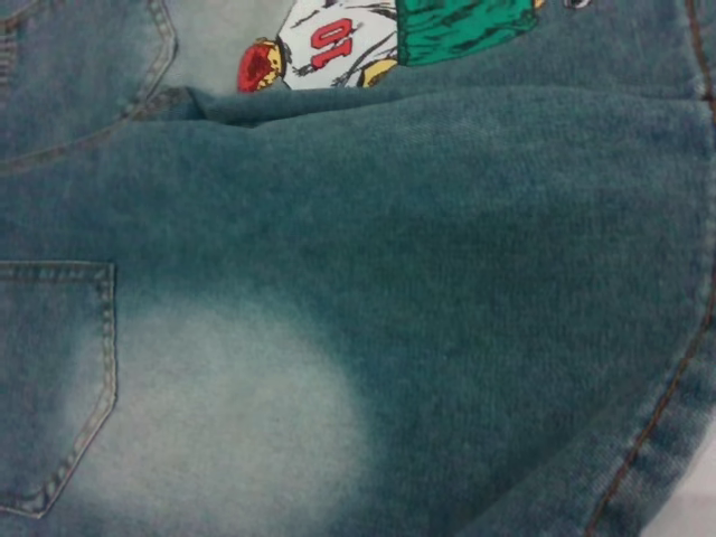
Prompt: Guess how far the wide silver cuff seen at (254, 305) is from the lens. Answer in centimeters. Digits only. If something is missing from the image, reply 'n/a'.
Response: n/a

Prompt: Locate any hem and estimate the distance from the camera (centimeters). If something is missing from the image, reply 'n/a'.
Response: (660, 414), 19.1 cm

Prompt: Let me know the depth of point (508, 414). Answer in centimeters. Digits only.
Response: 21.4

